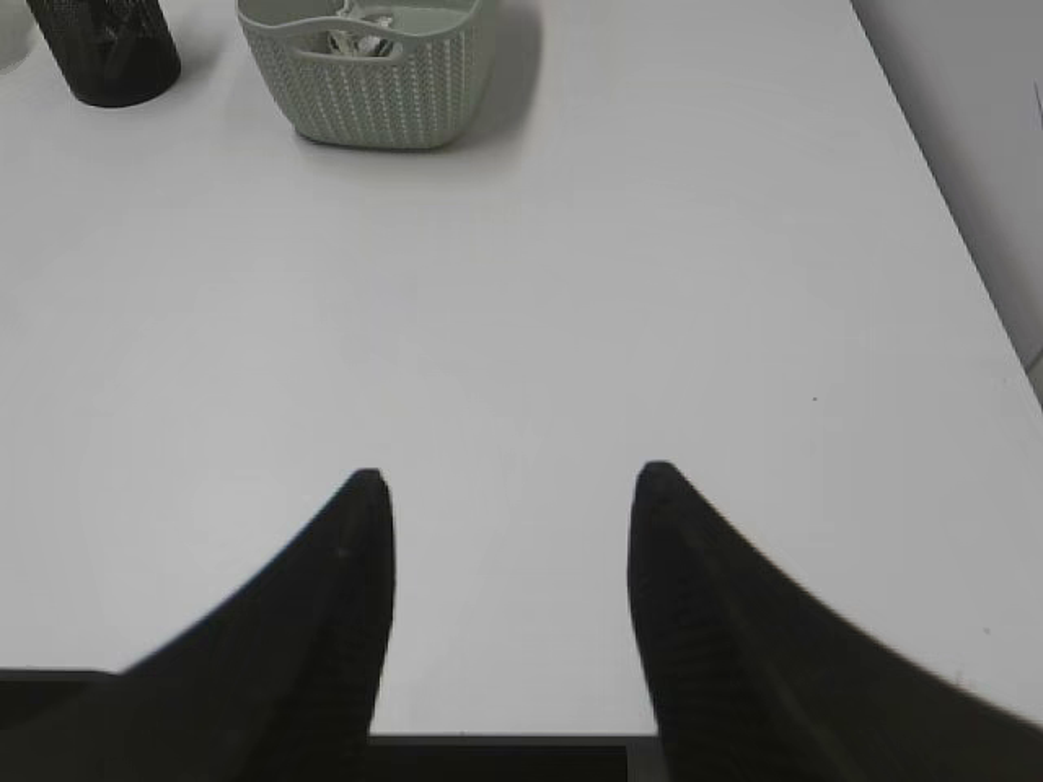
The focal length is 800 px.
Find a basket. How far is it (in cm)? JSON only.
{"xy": [411, 98], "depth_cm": 48.6}
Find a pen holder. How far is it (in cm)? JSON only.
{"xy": [114, 49], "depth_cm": 54.2}
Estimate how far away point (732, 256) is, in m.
0.46
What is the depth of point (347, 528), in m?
0.10
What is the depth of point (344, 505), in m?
0.10
